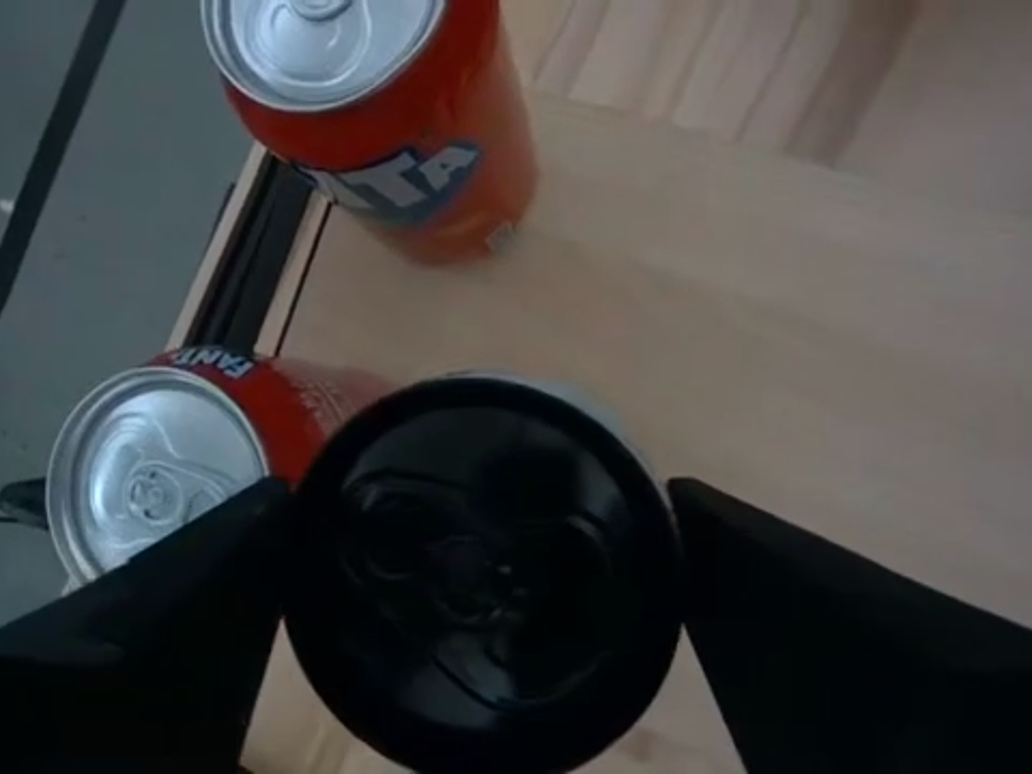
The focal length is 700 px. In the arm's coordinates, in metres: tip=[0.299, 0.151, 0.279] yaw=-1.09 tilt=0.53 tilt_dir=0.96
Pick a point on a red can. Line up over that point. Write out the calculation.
Red can: pixel (373, 82)
Spot straight below the gripper: (481, 514)
Offset right in the picture: about -0.022 m
Offset up in the picture: about 0.083 m
Picture right, in the arm's axes = (cos(yaw), sin(yaw)) = (cos(-1.09), sin(-1.09)) = (0.462, -0.887)
Picture up, in the arm's axes = (-sin(yaw), cos(yaw)) = (0.887, 0.462)
Move = offset right * picture right + offset up * picture up = -0.022 * (0.462, -0.887) + 0.083 * (0.887, 0.462) = (0.063, 0.058) m
New position = tip + move = (0.299, 0.151) + (0.063, 0.058) = (0.362, 0.209) m
Distance to move = sqrt(0.063^2 + 0.058^2) = 0.086 m
Already lined up (within 0.02 m)? 0.086 >= 0.02, so no
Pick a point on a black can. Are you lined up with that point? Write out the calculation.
Black can: pixel (486, 590)
Spot straight below the gripper: (481, 514)
Offset right in the picture: about 0.003 m
Offset up in the picture: about -0.009 m
Picture right, in the arm's axes = (cos(yaw), sin(yaw)) = (cos(-1.09), sin(-1.09)) = (0.462, -0.887)
Picture up, in the arm's axes = (-sin(yaw), cos(yaw)) = (0.887, 0.462)
Move = offset right * picture right + offset up * picture up = 0.003 * (0.462, -0.887) + (-0.009) * (0.887, 0.462) = (-0.007, -0.007) m
New position = tip + move = (0.299, 0.151) + (-0.007, -0.007) = (0.292, 0.144) m
Distance to move = sqrt((-0.007)^2 + (-0.007)^2) = 0.010 m
Lined up (within 0.02 m)? 0.010 < 0.02, so yes
